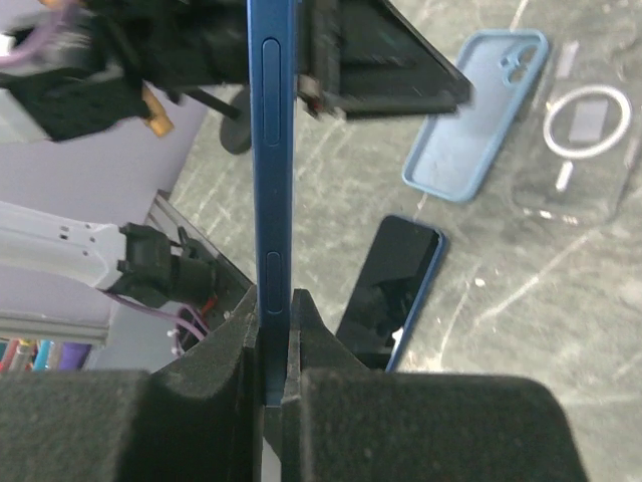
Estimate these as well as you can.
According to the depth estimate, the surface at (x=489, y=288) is 34.6 cm from the camera.
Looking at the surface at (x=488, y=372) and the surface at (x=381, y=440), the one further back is the surface at (x=488, y=372).
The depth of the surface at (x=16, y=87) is 25.5 cm.
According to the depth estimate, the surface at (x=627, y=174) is 30.1 cm from the camera.
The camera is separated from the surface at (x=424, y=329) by 37.4 cm.
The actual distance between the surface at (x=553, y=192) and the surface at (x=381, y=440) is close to 34.8 cm.
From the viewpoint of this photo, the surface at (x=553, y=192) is 33.1 cm away.
